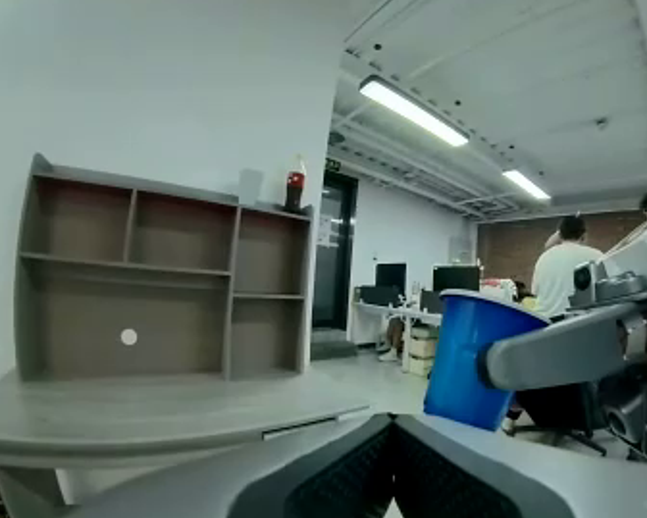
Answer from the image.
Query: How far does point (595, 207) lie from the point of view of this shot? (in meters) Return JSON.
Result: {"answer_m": 3.46}
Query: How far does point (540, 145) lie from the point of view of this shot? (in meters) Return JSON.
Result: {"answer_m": 2.85}
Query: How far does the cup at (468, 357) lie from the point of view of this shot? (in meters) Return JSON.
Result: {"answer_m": 0.14}
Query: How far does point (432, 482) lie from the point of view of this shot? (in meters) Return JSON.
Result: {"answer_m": 0.07}
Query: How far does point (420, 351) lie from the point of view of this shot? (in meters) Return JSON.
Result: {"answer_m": 3.21}
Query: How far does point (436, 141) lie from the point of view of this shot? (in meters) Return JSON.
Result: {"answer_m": 3.36}
